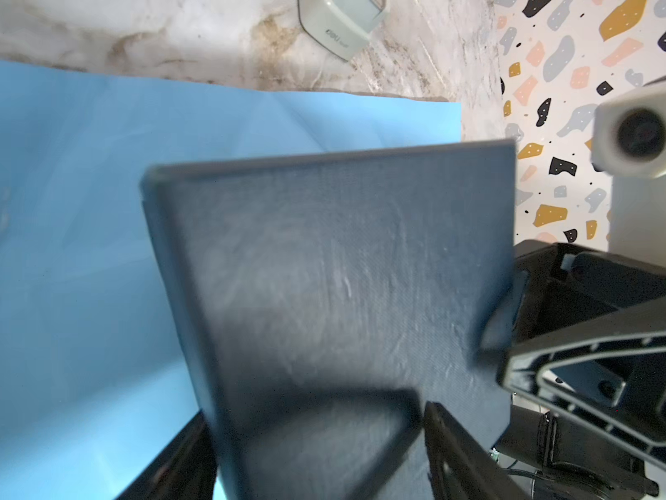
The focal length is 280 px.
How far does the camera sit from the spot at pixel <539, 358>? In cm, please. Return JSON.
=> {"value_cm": 10.9}
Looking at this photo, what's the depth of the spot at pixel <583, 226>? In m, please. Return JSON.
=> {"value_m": 0.541}
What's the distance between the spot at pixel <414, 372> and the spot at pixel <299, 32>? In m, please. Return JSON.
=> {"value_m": 0.210}
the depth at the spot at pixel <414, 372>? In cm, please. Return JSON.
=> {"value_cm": 9.8}
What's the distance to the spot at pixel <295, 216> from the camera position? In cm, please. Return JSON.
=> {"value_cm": 6.8}
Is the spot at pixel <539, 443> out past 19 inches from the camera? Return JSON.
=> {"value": false}
